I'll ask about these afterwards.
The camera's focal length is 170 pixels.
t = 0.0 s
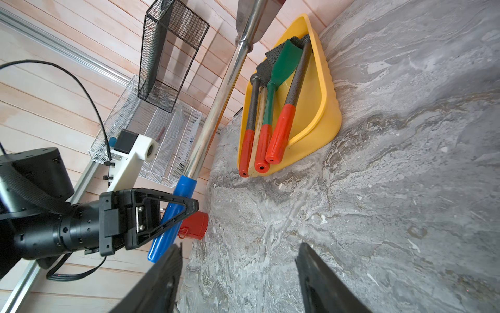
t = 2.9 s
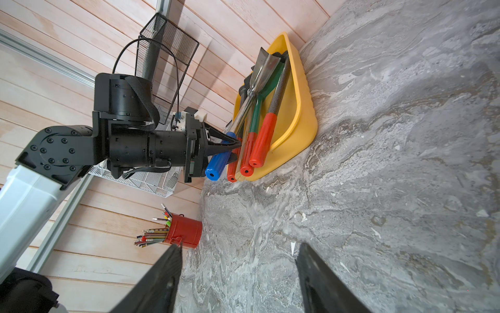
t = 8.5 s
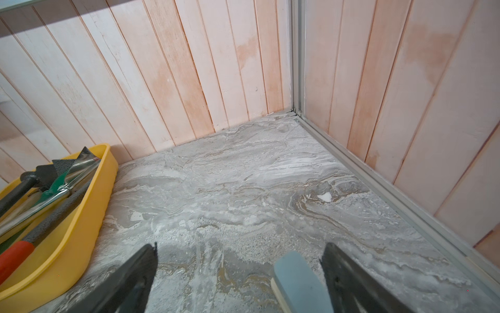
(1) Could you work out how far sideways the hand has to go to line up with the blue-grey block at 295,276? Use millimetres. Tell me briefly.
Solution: From here, 54 mm right.
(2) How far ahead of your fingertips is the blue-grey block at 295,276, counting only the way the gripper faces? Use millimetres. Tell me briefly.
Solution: 43 mm in the pointing direction.
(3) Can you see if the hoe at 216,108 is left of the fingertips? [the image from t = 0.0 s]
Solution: yes
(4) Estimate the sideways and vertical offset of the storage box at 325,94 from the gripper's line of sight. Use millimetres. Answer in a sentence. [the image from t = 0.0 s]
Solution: Move 128 mm right and 45 mm up.
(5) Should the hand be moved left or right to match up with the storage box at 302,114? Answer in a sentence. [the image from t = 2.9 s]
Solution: The answer is right.
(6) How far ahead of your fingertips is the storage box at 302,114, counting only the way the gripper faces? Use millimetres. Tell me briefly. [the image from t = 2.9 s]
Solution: 236 mm more.
